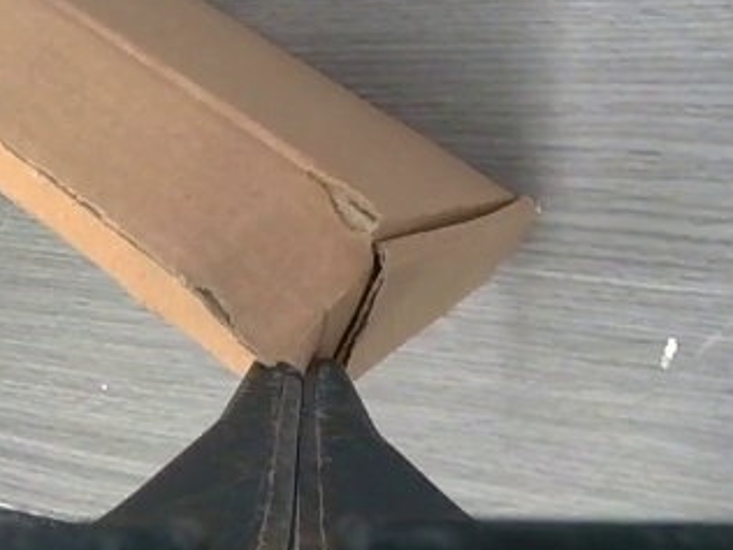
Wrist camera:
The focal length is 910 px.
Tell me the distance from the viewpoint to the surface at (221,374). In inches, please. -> Estimated at 12.1 in.
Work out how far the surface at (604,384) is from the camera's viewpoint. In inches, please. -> Depth: 10.4 in.
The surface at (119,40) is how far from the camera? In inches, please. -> Looks like 6.2 in.
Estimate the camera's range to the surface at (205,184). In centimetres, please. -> That's 14.1 cm.
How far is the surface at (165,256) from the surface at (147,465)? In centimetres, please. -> About 21.1 cm.
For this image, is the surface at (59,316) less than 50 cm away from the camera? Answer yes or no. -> yes
